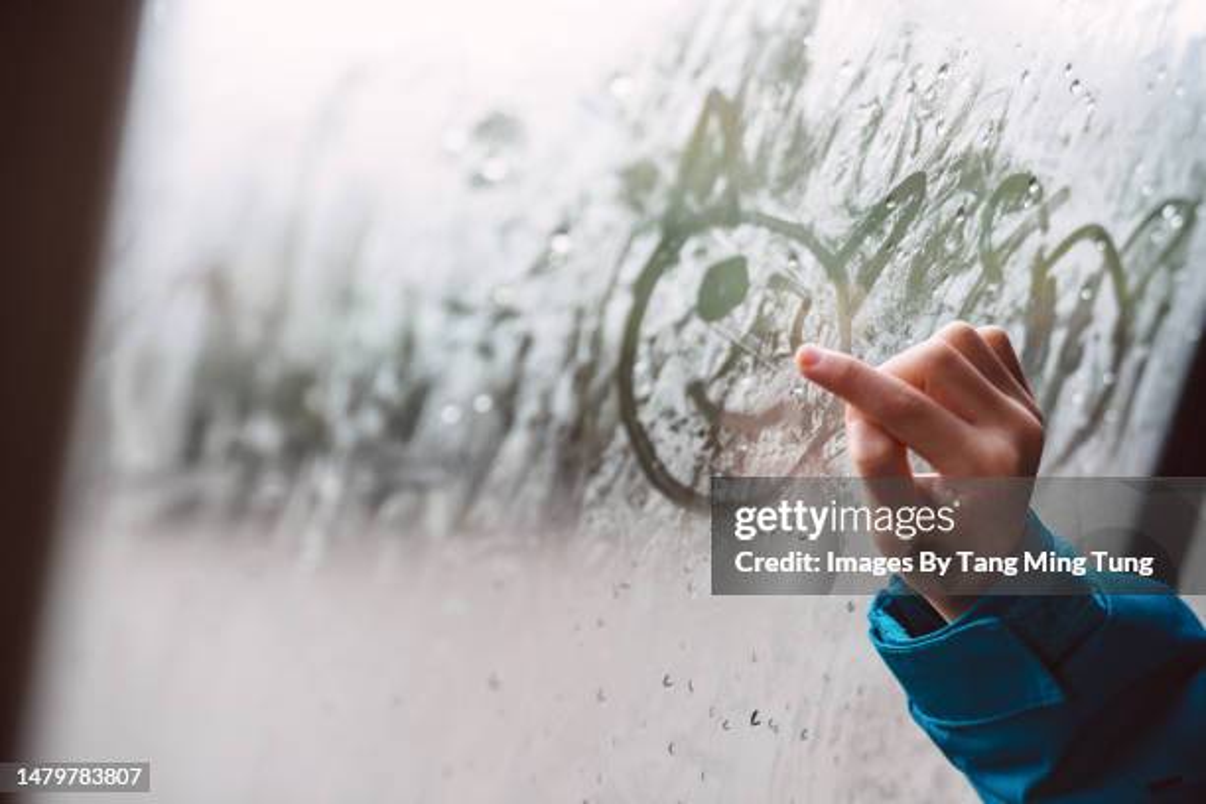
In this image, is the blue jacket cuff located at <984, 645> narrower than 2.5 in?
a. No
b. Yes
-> a. No
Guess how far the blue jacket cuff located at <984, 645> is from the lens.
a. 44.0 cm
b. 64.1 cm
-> b. 64.1 cm
